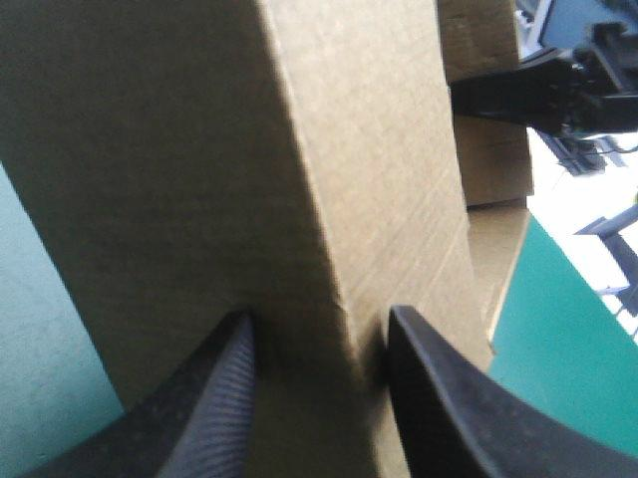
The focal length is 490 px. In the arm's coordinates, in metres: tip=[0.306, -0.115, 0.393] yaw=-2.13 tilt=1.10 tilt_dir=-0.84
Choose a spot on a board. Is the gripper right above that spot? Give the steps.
Board: at (317, 323)
Spot straight below the gripper: (321, 343)
Error right in the image ≈ -0.007 m
Error up in the image ≈ -0.001 m
Image right, in the arm's axes = (cos(yaw), sin(yaw)) = (cos(-2.13), sin(-2.13)) = (-0.531, -0.848)
Image up, in the arm's axes = (-sin(yaw), cos(yaw)) = (0.848, -0.531)
Move = error right * image right + error up * image up = -0.007 * (-0.531, -0.848) + (-0.001) * (0.848, -0.531) = (0.003, 0.006) m
Goal = tip + move = (0.306, -0.115) + (0.003, 0.006) = (0.309, -0.109) m
Length of the move = sqrt(0.003^2 + 0.006^2) = 0.007 m
Lined up (within 0.02 m)? 0.007 < 0.02, so yes
